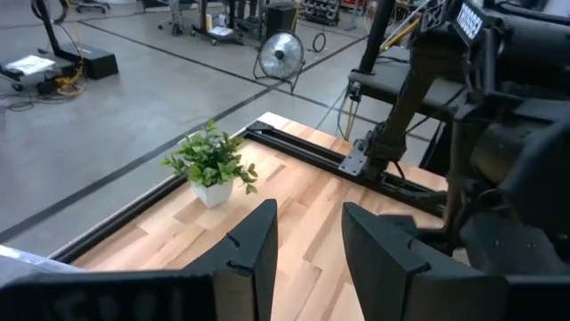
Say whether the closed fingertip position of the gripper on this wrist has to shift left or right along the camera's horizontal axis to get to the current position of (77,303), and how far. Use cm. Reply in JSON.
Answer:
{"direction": "left", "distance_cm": 3.7}

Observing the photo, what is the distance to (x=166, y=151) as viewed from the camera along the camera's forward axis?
84.56 inches

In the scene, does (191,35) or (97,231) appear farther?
(191,35)

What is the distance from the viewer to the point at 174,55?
3.72 meters

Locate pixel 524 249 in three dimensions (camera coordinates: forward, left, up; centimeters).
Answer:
(20.5, -17.0, -6.2)

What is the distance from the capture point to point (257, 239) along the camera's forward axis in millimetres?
73

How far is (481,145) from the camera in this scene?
213 millimetres

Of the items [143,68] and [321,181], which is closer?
[321,181]

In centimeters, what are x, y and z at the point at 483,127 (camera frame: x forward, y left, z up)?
(23.1, -15.8, 2.9)

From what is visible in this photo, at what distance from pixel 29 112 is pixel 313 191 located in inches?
107.77

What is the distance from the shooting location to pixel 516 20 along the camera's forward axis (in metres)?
0.22

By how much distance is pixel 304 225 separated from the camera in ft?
2.00

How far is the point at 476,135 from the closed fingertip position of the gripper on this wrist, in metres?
0.20

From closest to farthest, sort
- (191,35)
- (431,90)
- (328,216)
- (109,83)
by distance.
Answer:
1. (328,216)
2. (431,90)
3. (109,83)
4. (191,35)

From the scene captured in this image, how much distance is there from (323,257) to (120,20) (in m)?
5.46

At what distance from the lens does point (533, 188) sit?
163 millimetres

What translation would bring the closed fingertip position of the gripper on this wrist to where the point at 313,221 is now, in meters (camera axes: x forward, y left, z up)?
(0.511, -0.045, -0.106)

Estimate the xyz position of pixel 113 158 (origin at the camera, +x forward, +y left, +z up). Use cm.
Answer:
(200.9, 122.0, 3.5)

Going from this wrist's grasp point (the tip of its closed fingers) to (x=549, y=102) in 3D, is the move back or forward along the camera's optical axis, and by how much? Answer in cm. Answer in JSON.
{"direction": "forward", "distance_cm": 7.4}

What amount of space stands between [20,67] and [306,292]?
324.2cm

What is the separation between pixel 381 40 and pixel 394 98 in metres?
0.20

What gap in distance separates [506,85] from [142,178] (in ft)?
6.61

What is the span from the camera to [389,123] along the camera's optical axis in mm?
609

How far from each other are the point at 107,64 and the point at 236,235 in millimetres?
3558

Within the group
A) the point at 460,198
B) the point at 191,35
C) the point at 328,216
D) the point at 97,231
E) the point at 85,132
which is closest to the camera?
the point at 460,198

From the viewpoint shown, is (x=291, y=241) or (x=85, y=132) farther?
(x=85, y=132)

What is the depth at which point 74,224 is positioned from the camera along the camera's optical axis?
155.0cm
